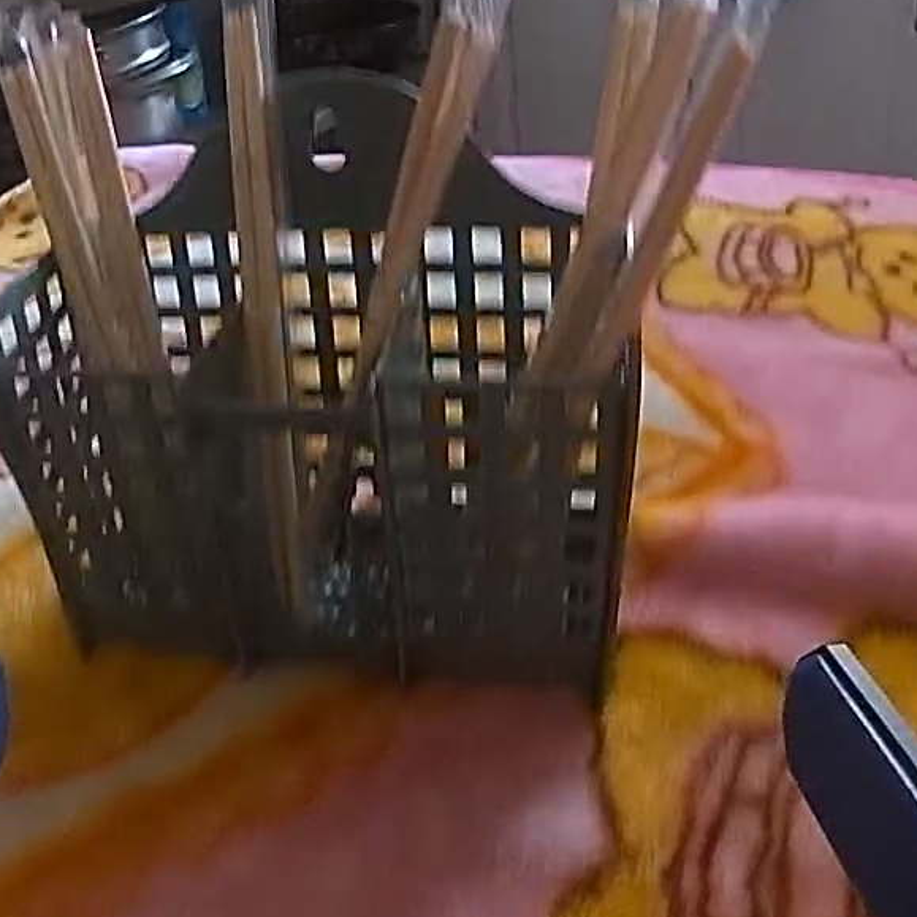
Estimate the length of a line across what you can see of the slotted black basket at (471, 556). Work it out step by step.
Physical size ~ 17.6 cm
Opposite edges: (277, 659), (339, 71)
Size in the image = sqrt((339 - 277)**2 + (659 - 71)**2) = 591 px
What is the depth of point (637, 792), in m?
0.239
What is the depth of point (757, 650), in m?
0.276
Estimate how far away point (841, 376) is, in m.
0.400
